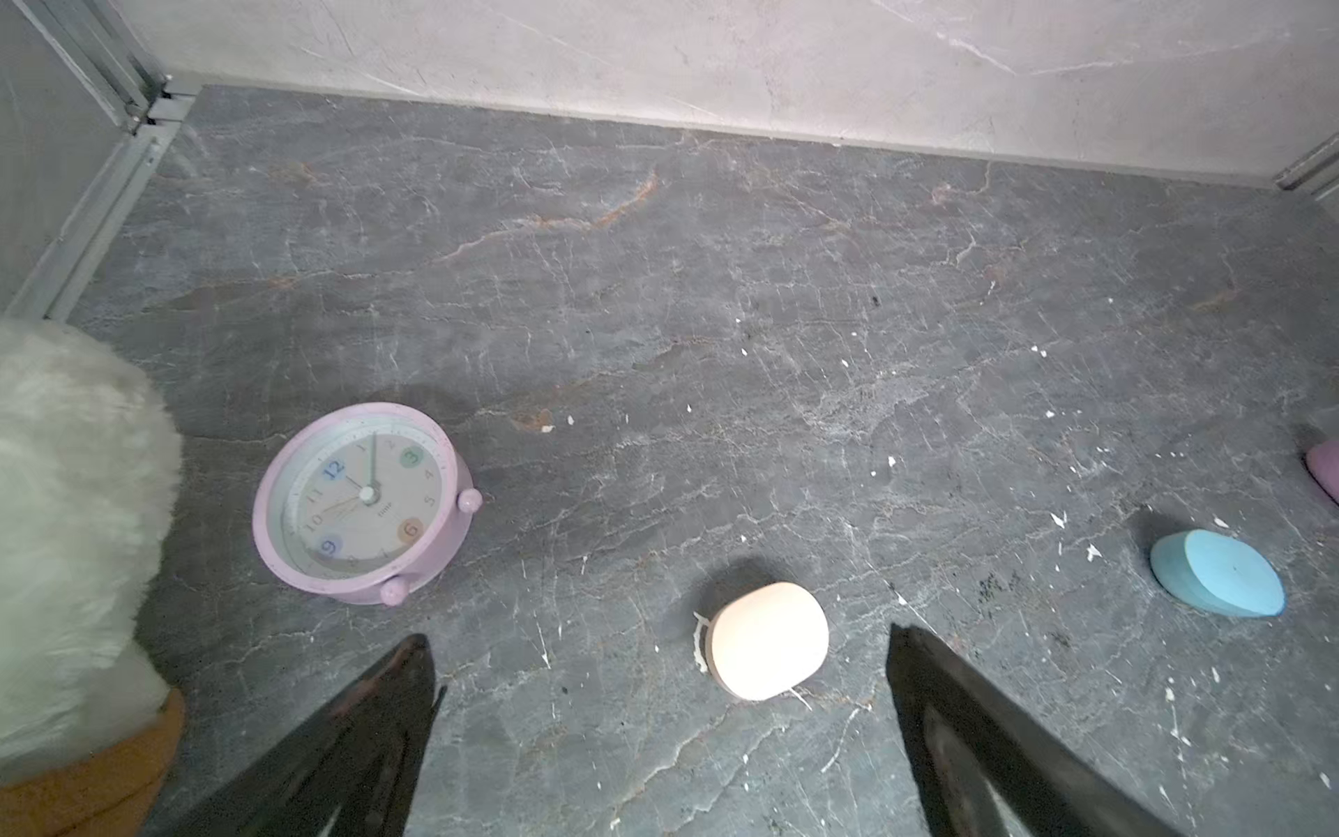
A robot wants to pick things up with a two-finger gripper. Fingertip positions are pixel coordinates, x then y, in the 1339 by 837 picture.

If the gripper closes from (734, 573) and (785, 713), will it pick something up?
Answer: Yes

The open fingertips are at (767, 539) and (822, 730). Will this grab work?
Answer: Yes

